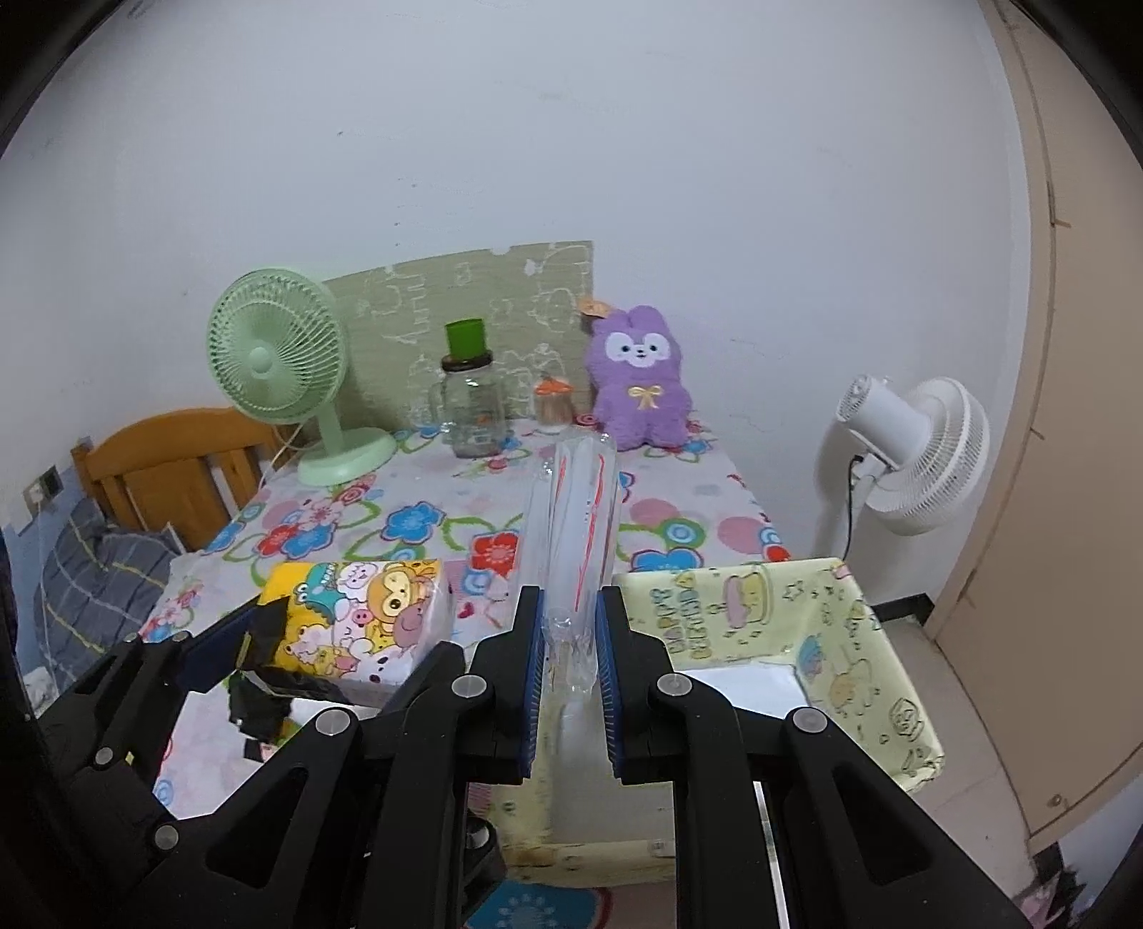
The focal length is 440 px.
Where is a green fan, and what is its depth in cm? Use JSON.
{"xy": [276, 336], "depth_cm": 42.3}
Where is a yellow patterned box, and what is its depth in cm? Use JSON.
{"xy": [355, 627], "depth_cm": 12.4}
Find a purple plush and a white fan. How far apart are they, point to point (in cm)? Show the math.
Purple plush: at (633, 359), depth: about 58.0 cm
White fan: at (926, 440), depth: about 52.9 cm
Gap in the image plane: about 49.5 cm
Depth gap = 58.0 - 52.9 = 5.1 cm
Distance = sqrt(gap in the image plane^2 + depth gap^2) = sqrt(49.5^2 + 5.1^2) = 49.8 cm
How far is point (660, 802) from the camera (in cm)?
20.3
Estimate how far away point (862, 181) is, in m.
0.495
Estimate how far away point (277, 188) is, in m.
0.492
